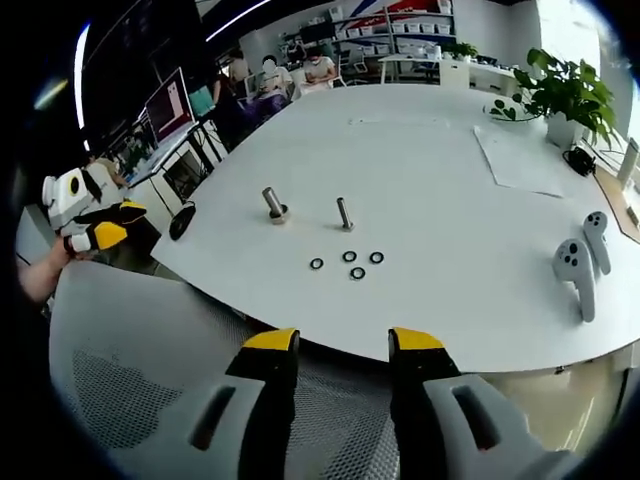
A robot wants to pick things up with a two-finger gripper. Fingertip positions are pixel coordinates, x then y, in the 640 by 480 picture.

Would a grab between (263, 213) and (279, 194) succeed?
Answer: Yes

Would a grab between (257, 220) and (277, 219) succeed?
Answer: No

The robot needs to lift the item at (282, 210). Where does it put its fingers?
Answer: [[265, 213], [283, 195]]

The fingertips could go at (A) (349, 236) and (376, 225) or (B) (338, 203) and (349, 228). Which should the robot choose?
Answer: B

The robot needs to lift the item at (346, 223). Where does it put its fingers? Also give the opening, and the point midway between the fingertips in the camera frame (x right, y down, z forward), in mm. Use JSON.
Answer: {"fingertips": [[335, 225], [352, 204]], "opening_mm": 45, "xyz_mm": [12, -32, 301]}

